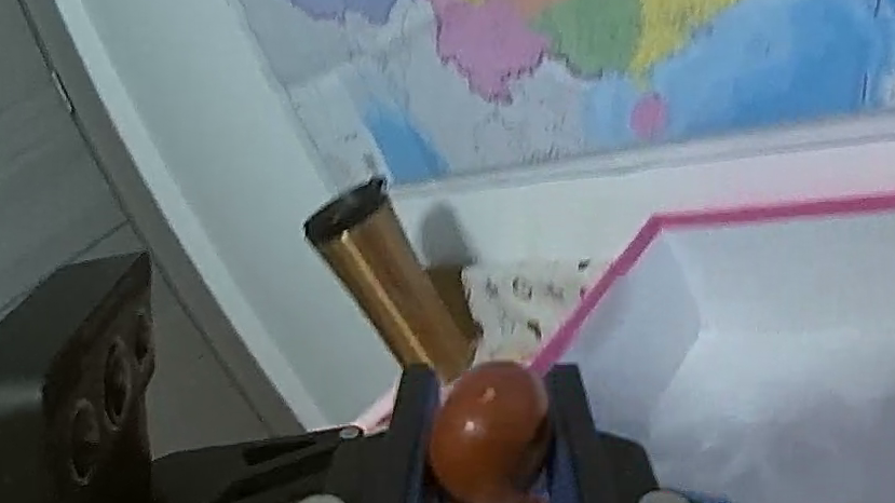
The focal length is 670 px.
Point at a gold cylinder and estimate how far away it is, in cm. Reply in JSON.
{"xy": [393, 285], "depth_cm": 57.8}
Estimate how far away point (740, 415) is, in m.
0.39
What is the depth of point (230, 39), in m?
0.82
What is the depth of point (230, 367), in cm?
145.5
